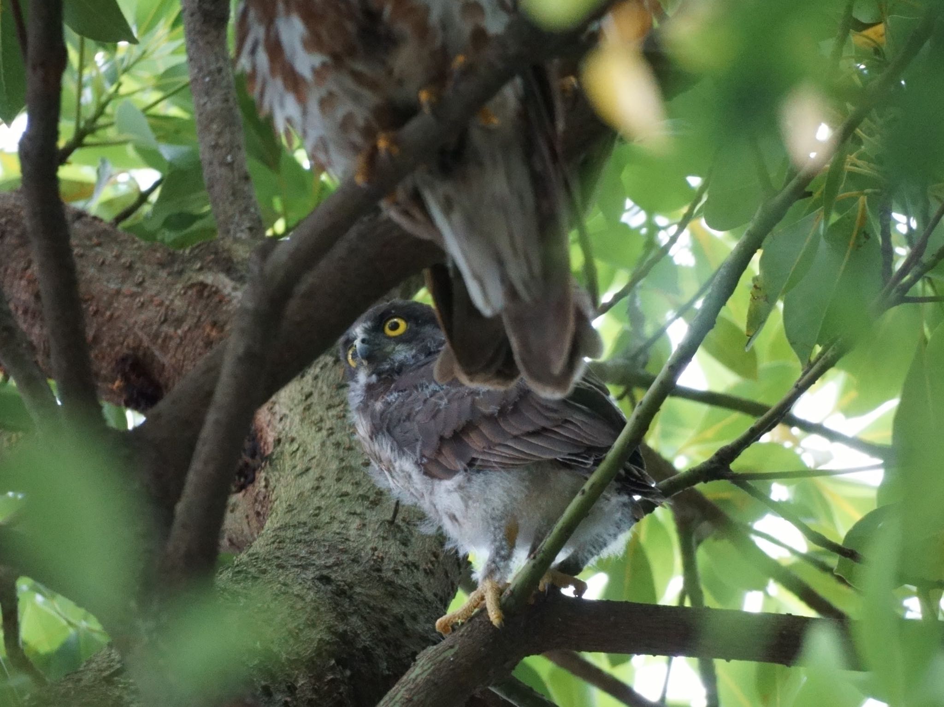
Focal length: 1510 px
Q: How far back from the lens is the slender green branch at [706, 323]? (in centimetres) Roughly is fine. Reply in plain English.
A: Estimated at 86 centimetres.
Q: How far apart are point [631, 237] and the slender green branch at [706, 323] in real space, point to point? (in centimetres) Roughly is fine. Reply in plain English.
A: Somewhere around 29 centimetres.
Q: How far back from the lens is point [631, 237]? (in centimetres) Roughly is fine. Reply in plain English.
A: Depth: 114 centimetres.
Q: If you measured straight from point [710, 57] to point [467, 258] with a ruler, what would you get? (in centimetres) Roughly is fine. Reply in plain English.
A: roughly 49 centimetres
Q: When you look at this photo, can you tell me which of the two, point [467, 258] or point [710, 57], is positioned farther away from the camera that took it? Reply in plain English.
A: Farther: point [467, 258]
Q: In this photo, does point [762, 107] lie less than 120 centimetres from the point the shot was taken from?
A: yes
